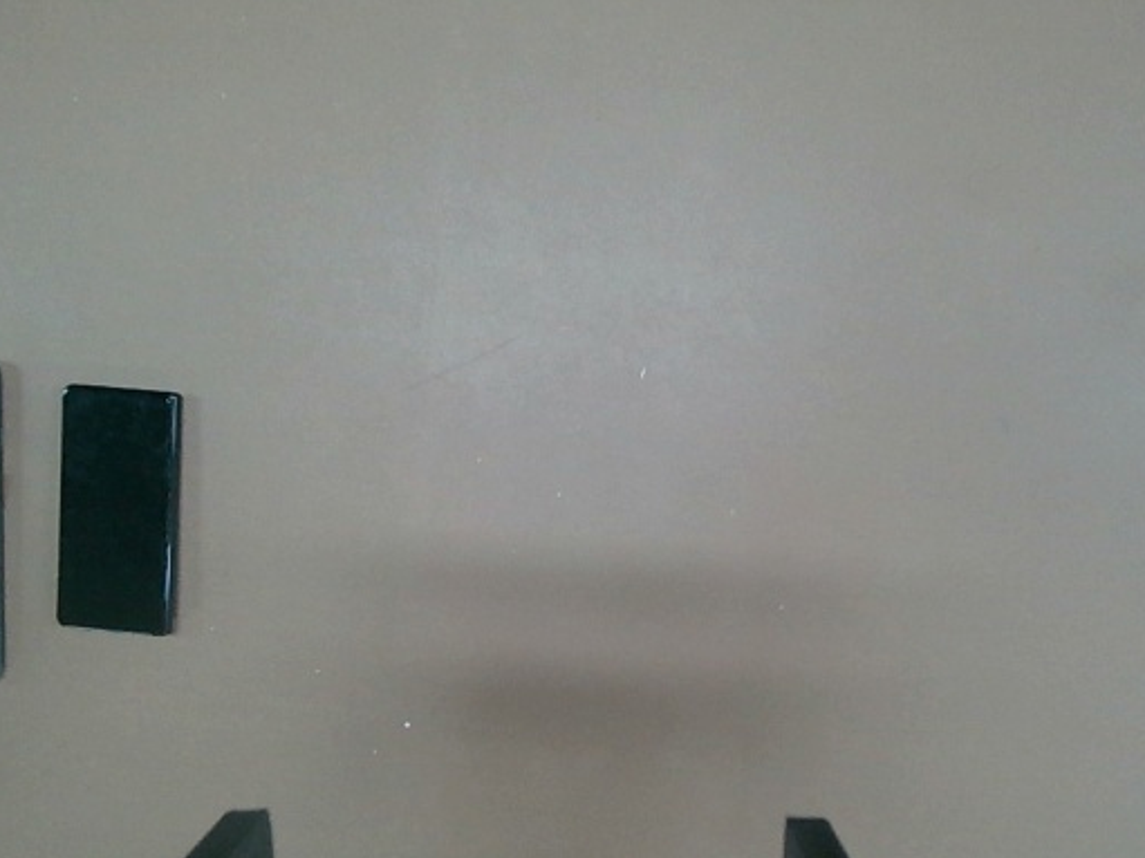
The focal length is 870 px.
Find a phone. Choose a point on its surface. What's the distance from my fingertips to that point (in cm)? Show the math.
Where the fingertips would meet: at (537, 836), depth ≈ 16.4 cm
Phone: at (119, 433), depth ≈ 54.3 cm
Forward = object depth - fingertip depth = 54.3 - 16.4 = 37.9 cm
Right of the fingertips ≈ -28.9 cm
Down from the fingertips ≈ -11.5 cm
Distance = √(forward² + right² + down²) = √(37.9² + (-28.9)² + (-11.5)²) = 49.0 cm
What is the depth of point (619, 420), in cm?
55.3
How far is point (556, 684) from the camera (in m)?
0.573
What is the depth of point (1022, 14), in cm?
52.3
